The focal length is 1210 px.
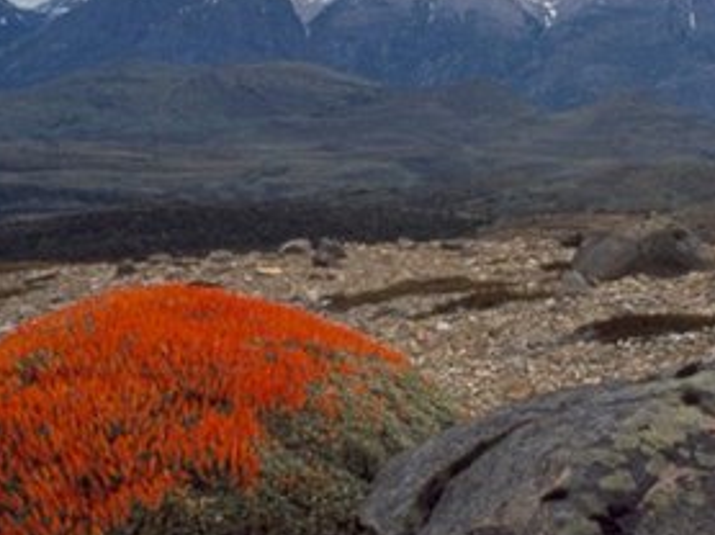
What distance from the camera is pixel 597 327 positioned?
25272 mm

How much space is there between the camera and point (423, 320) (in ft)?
103

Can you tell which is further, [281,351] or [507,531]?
[281,351]

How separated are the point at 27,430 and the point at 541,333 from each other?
1810cm

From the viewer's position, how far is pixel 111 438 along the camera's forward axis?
9789mm

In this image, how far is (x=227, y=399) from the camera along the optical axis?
34.6 feet

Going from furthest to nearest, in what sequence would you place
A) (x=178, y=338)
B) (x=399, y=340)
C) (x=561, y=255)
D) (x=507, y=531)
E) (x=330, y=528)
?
(x=561, y=255)
(x=399, y=340)
(x=178, y=338)
(x=330, y=528)
(x=507, y=531)

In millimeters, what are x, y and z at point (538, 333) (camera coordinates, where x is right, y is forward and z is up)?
(4050, 26790, -1472)

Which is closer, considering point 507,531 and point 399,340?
point 507,531

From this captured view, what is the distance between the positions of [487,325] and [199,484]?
20.2 m

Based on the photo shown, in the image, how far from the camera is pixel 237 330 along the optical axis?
12.0 meters

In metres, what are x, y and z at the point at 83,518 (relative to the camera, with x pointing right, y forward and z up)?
(-2.05, 9.17, -1.89)

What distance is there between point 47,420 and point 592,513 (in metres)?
4.70

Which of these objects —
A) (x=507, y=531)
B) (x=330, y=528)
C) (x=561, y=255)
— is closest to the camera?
(x=507, y=531)

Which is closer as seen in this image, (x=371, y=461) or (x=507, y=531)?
(x=507, y=531)

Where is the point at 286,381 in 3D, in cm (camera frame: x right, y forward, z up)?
(-64, 1107, -105)

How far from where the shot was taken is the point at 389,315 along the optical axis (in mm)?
32978

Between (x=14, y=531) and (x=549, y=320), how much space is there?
20.3 meters

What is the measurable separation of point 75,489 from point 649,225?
2925cm

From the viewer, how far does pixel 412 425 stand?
1194cm

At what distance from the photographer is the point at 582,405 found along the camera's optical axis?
30.5 ft

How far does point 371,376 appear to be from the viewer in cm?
1222

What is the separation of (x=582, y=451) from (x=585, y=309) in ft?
70.8
